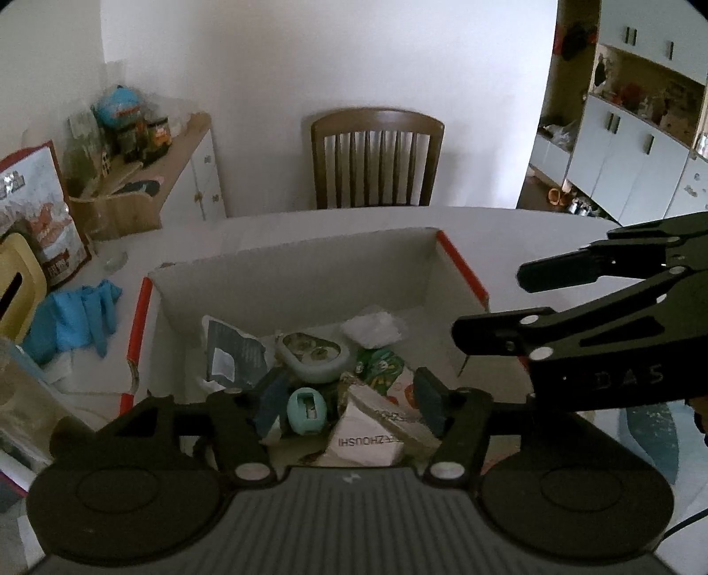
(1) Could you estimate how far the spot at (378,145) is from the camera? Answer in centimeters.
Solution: 102.5
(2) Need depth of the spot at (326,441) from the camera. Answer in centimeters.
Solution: 23.5
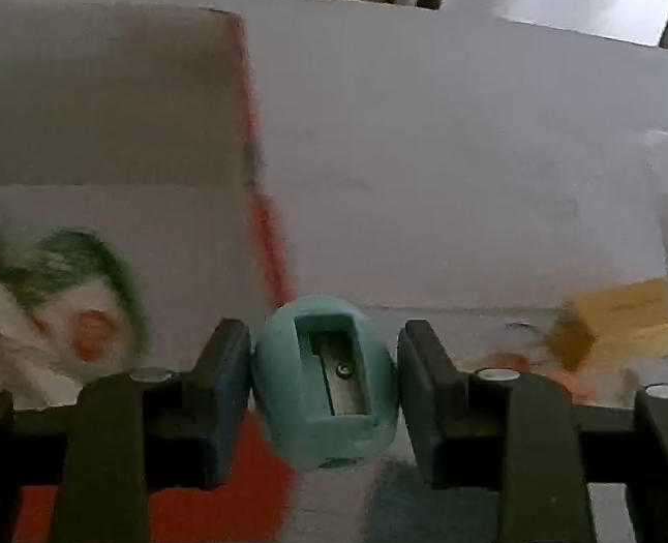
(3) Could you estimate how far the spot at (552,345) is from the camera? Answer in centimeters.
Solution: 37.3
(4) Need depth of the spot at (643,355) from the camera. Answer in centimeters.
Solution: 37.1
